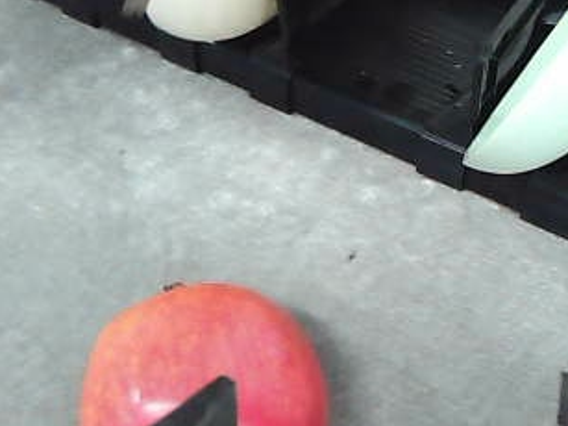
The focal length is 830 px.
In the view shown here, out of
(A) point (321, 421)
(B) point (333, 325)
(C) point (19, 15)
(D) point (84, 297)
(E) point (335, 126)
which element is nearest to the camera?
(A) point (321, 421)

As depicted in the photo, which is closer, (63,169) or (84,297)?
(84,297)

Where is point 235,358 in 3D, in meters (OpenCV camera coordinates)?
(-0.014, 0.043, 0.252)

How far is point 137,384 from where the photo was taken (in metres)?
0.25

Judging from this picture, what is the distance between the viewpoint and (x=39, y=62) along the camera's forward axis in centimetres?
44.5

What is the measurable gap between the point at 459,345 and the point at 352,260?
5.9 cm

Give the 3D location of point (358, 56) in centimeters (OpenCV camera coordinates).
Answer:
(3.6, -7.7, 41.0)

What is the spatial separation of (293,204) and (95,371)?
0.431ft

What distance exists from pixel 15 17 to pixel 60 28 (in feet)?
0.09

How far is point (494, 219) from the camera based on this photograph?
348 mm

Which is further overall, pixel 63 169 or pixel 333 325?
pixel 63 169

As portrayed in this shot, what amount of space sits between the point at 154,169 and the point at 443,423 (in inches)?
6.94

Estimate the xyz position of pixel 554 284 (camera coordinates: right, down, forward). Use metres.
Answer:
(0.108, 0.029, 0.325)

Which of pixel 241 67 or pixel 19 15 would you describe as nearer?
pixel 241 67

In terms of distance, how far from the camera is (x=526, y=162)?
272 mm

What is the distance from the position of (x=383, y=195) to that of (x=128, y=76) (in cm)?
15.0

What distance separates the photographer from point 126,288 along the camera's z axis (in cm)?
35.7

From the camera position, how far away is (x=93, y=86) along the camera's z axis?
430 mm

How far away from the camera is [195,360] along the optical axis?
0.25m

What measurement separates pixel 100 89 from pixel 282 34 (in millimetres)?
110

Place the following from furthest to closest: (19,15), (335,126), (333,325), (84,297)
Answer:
(19,15) → (335,126) → (84,297) → (333,325)

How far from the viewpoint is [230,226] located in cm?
36.7

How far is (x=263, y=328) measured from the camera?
263mm
